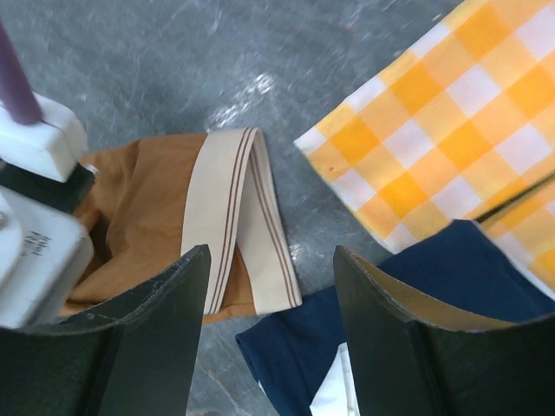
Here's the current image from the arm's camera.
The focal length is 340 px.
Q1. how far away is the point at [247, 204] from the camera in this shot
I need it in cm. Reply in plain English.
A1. 26.3 centimetres or so.

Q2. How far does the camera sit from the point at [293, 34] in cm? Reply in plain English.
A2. 24.4 centimetres.

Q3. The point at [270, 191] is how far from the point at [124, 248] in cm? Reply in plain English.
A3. ~10.9 centimetres

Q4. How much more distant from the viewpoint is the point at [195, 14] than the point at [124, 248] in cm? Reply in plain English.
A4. Just about 3.9 centimetres.

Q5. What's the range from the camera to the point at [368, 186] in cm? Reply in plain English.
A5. The depth is 23.5 centimetres.

